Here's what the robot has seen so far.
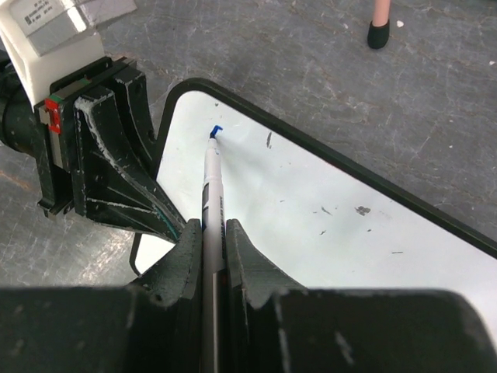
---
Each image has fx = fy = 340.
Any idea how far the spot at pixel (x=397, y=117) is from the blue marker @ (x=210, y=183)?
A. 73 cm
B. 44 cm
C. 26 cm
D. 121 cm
C

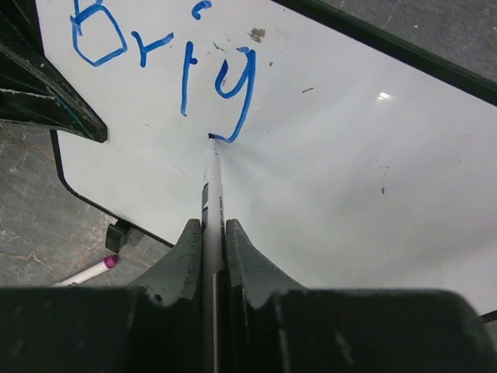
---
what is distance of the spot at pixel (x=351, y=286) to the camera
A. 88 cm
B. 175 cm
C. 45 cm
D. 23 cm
D

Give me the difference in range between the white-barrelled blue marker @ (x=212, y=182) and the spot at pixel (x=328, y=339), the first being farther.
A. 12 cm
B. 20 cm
A

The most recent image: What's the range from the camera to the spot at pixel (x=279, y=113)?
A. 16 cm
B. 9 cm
A

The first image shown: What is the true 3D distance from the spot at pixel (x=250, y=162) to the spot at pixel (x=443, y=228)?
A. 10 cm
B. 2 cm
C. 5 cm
A

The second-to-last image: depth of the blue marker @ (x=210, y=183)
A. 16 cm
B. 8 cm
A

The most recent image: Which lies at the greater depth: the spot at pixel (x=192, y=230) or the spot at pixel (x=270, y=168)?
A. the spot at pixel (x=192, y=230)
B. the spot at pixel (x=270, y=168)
B

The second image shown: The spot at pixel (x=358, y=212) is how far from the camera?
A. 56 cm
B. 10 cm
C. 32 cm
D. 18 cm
D

